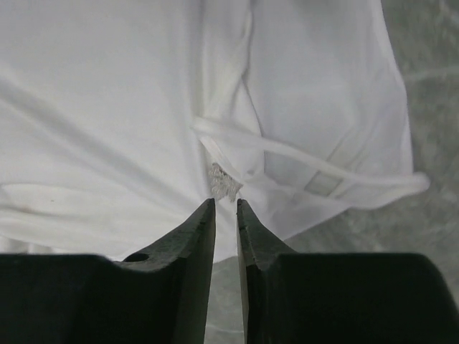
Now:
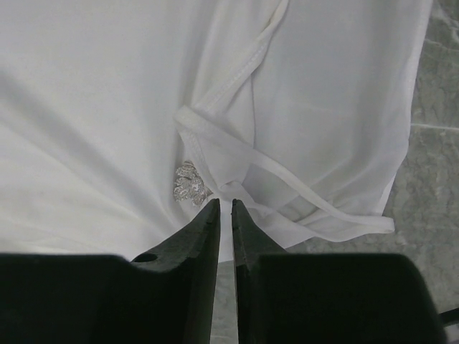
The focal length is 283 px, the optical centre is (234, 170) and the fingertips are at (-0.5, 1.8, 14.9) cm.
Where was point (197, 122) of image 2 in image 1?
[211, 127]
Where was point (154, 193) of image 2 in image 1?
[197, 197]
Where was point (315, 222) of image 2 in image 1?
[345, 192]
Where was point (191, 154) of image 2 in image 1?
[215, 156]
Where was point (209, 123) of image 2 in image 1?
[221, 126]
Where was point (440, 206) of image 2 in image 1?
out of view
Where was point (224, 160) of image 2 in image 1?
[242, 154]
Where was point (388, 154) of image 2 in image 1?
[389, 112]
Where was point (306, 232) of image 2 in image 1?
[340, 204]
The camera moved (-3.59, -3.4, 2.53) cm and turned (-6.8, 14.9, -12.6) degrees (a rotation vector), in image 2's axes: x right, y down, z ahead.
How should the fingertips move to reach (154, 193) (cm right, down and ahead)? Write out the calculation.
In image 1: (197, 197)
Lens distortion: small
Without the rotation = (197, 197) rotated by (6.8, -14.9, 12.6) degrees = (117, 146)
Shift in y = 146 - 193 = -47 px
Pixels from centre = 146 - 170 = -24 px
Depth = (focal length · move down - pixels from centre · move ahead) / shift = (283 · (-3.4) - (-24) · 2.53) / (-47) = (-962.2 - (-60.72)) / (-47) = -901.48 / (-47) = 19.2 cm
Right of the camera = (x - centre x) · depth / focal length = (154 - 234) · 19.2 / 283 = -5.4 cm
Down from the camera = (y - centre y) · depth / focal length = (193 - 170) · 19.2 / 283 = 1.6 cm
From the fingertips = (right, down, depth) - fingertips = (-5.4, 1.6, 19.2) - (-0.5, 1.8, 14.9) = (-4.9, -0.2, 4.3) cm
Is that point where the fingertips would close? no
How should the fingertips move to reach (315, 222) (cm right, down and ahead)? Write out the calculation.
In image 1: (345, 192)
Lens distortion: small
Without the rotation = (345, 192) rotated by (6.8, -14.9, 12.6) degrees = (263, 172)
Shift in x = 263 - 315 = -52 px
Pixels from centre = 263 - 234 = 29 px
Depth = (focal length · move right - pixels from centre · move ahead) / shift = (283 · (-3.59) - 29 · 2.53) / (-52) = (-1015.97 - 73.37) / (-52) = -1089.34 / (-52) = 20.9 cm
Right of the camera = (x - centre x) · depth / focal length = (315 - 234) · 20.9 / 283 = 6.0 cm
Down from the camera = (y - centre y) · depth / focal length = (222 - 170) · 20.9 / 283 = 3.8 cm
From the fingertips = (right, down, depth) - fingertips = (6.0, 3.8, 20.9) - (-0.5, 1.8, 14.9) = (6.5, 2.0, 6.0) cm
Is that point where the fingertips would close? no
